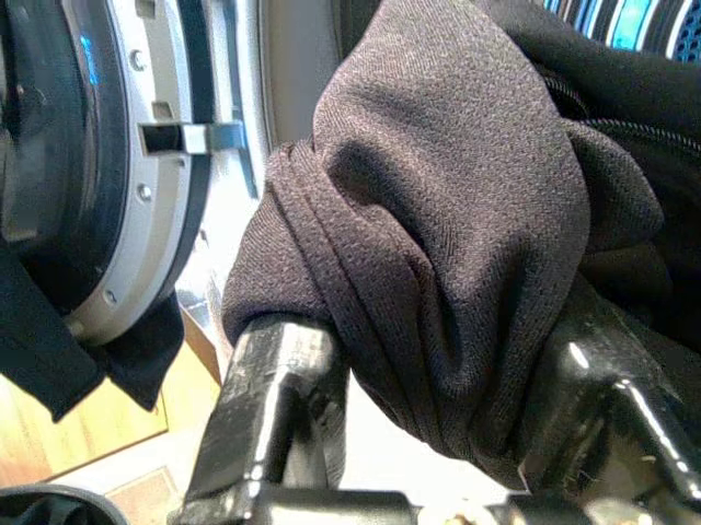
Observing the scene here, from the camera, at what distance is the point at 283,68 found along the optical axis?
0.25 metres

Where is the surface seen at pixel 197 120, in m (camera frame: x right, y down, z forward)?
(-0.084, -0.075, 0.243)

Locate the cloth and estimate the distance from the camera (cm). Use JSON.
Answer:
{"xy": [439, 208], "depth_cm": 6.6}

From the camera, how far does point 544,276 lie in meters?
0.06

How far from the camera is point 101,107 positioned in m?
0.24

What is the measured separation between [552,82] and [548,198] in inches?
1.12

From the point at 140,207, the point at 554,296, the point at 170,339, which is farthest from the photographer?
the point at 170,339

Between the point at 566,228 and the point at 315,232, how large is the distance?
0.04m

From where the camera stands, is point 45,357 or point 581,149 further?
point 45,357

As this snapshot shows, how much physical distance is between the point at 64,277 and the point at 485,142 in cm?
29.8

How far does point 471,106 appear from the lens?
0.07 meters

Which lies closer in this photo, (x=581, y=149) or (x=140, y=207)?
(x=581, y=149)

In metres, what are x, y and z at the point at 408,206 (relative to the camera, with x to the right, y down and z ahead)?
(0.008, -0.008, 0.067)

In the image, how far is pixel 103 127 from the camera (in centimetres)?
24.2

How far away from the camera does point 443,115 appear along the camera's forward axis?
0.07 m

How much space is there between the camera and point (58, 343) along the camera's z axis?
27.9cm

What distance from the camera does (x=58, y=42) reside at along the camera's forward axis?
0.751ft

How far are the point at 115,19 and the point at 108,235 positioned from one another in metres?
0.12
